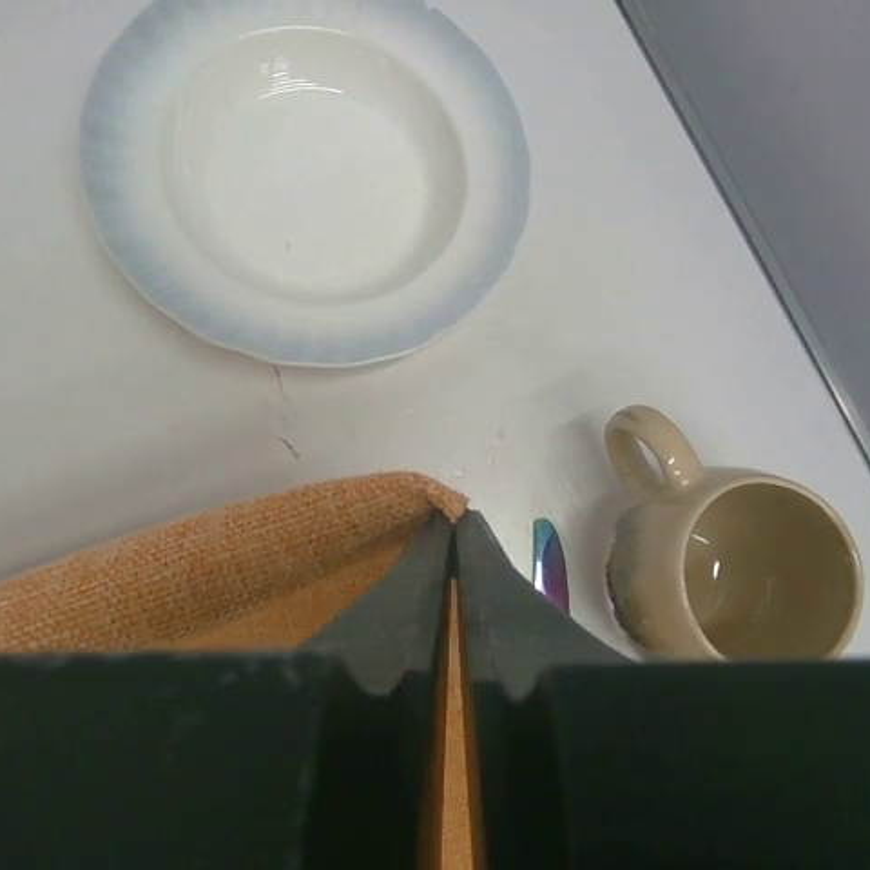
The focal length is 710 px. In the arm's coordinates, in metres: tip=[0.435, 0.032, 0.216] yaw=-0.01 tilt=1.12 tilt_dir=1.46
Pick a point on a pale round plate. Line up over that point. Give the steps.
Pale round plate: at (305, 167)
Going straight down, the gripper lands at: (377, 574)
Gap right in the image ≈ -0.044 m
Gap up in the image ≈ 0.203 m
Image right, in the arm's axes = (cos(yaw), sin(yaw)) = (cos(-0.01), sin(-0.01)) = (1.000, -0.010)
Image up, in the arm's axes = (-sin(yaw), cos(yaw)) = (0.010, 1.000)
Move = gap right × image right + gap up × image up = -0.044 × (1.000, -0.010) + 0.203 × (0.010, 1.000) = (-0.042, 0.203) m
Goal = tip + move = (0.435, 0.032) + (-0.042, 0.203) = (0.393, 0.235) m
Distance to move = √((-0.042)² + 0.203²) = 0.207 m
Already lined up (within 0.02 m)? 0.207 ≥ 0.02, so no
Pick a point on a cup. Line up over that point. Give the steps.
Cup: at (733, 562)
Going straight down, the gripper lands at: (377, 574)
Gap right in the image ≈ 0.174 m
Gap up in the image ≈ 0.006 m
Image right, in the arm's axes = (cos(yaw), sin(yaw)) = (cos(-0.01), sin(-0.01)) = (1.000, -0.010)
Image up, in the arm's axes = (-sin(yaw), cos(yaw)) = (0.010, 1.000)
Move = gap right × image right + gap up × image up = 0.174 × (1.000, -0.010) + 0.006 × (0.010, 1.000) = (0.174, 0.004) m
Goal = tip + move = (0.435, 0.032) + (0.174, 0.004) = (0.609, 0.036) m
Distance to move = √(0.174² + 0.004²) = 0.174 m
Already lined up (within 0.02 m)? 0.174 ≥ 0.02, so no
